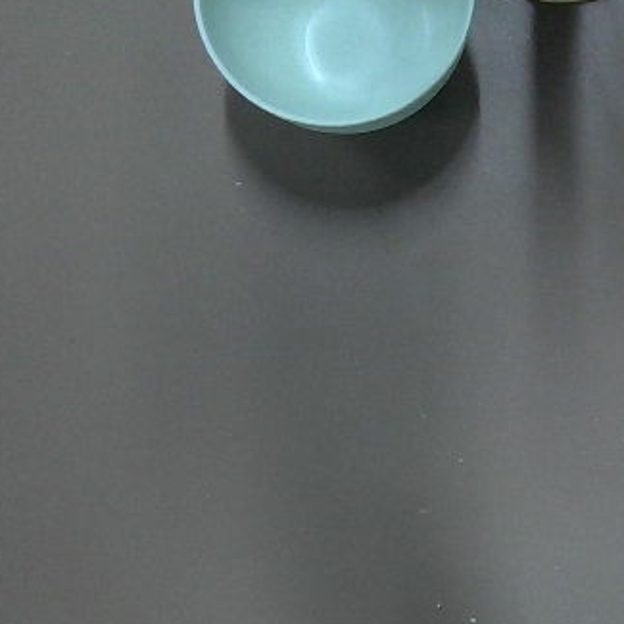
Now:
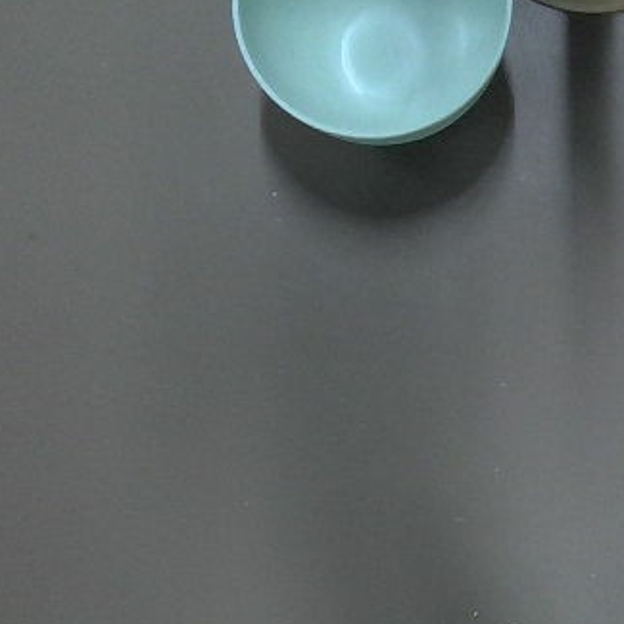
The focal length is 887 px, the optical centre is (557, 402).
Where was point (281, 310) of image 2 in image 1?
[244, 299]
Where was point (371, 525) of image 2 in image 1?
[334, 516]
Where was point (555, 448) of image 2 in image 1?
[520, 439]
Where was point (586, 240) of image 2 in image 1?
[552, 231]
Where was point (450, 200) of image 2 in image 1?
[415, 190]
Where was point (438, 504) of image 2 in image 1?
[402, 495]
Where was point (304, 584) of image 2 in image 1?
[266, 576]
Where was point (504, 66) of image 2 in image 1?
[468, 55]
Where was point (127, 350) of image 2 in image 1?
[88, 340]
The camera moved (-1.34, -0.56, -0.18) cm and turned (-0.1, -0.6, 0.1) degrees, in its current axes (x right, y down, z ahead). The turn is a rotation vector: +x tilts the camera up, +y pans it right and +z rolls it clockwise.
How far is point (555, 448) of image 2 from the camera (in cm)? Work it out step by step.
Same point in image 1: (520, 439)
Lens distortion: small
Corrected for the turn = (520, 439) rotated by (0.1, 0.6, -0.1) degrees = (529, 437)
Disparity in x = 529 - 555 = -26 px
Pixels from centre = 529 - 557 = -28 px
Depth = (focal length · move right - pixels from centre · move ahead) / disparity = (887 · (-1.34) - (-28) · (-0.18)) / (-26) = (-1188.58 - 5.04) / (-26) = -1193.62 / (-26) = 45.9 cm
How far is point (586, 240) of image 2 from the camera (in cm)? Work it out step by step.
Same point in image 1: (552, 231)
Lens distortion: small
Corrected for the turn = (552, 231) rotated by (0.1, 0.6, -0.1) degrees = (561, 229)
Disparity in x = 561 - 586 = -25 px
Pixels from centre = 561 - 557 = 4 px
Depth = (focal length · move right - pixels from centre · move ahead) / disparity = (887 · (-1.34) - 4 · (-0.18)) / (-25) = (-1188.58 - (-0.72)) / (-25) = -1187.86 / (-25) = 47.5 cm
